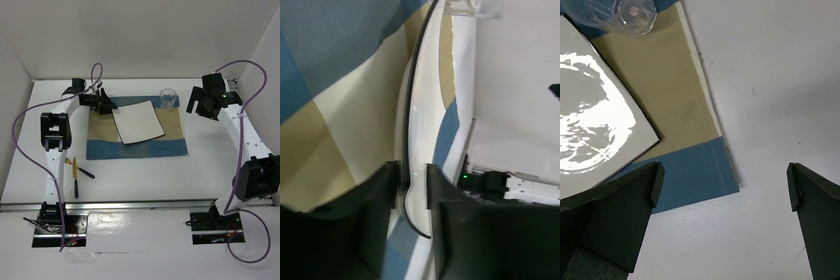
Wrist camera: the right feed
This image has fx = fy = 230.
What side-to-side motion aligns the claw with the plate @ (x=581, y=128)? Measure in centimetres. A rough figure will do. 23 centimetres to the left
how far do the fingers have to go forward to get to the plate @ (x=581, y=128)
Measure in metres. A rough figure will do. 0.16 metres
